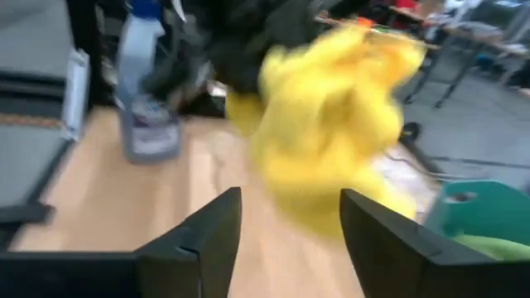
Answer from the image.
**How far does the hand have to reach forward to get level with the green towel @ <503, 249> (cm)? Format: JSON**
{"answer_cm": 17.7}

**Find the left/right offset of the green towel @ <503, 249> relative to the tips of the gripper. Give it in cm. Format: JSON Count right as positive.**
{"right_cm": 28.9}

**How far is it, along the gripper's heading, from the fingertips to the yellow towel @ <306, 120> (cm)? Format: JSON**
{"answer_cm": 3.0}

